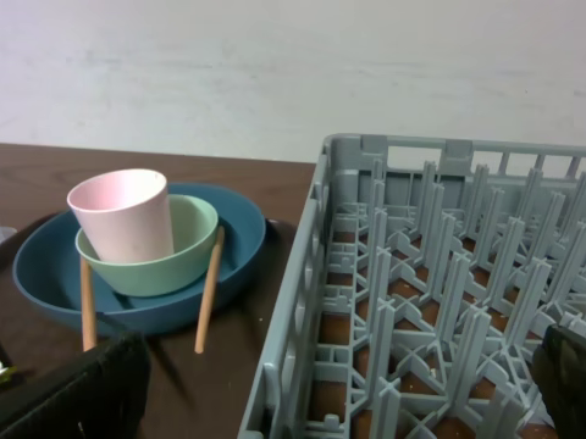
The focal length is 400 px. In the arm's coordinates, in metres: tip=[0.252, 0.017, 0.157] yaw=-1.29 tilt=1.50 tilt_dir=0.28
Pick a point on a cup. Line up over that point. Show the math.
Cup: pixel (123, 214)
Where the gripper would land: below the picture
Gap right in the picture ≈ -0.161 m
Gap up in the picture ≈ 0.197 m
Picture right, in the arm's axes = (cos(yaw), sin(yaw)) = (cos(-1.29), sin(-1.29)) = (0.277, -0.961)
Picture up, in the arm's axes = (-sin(yaw), cos(yaw)) = (0.961, 0.277)
Move = gap right * picture right + gap up * picture up = -0.161 * (0.277, -0.961) + 0.197 * (0.961, 0.277) = (0.145, 0.209) m
Target = tip + move = (0.252, 0.017) + (0.145, 0.209) = (0.397, 0.226) m
Length of the move = sqrt(0.145^2 + 0.209^2) = 0.254 m
Lined up before the move (within 0.02 m)? 0.254 >= 0.02, so no
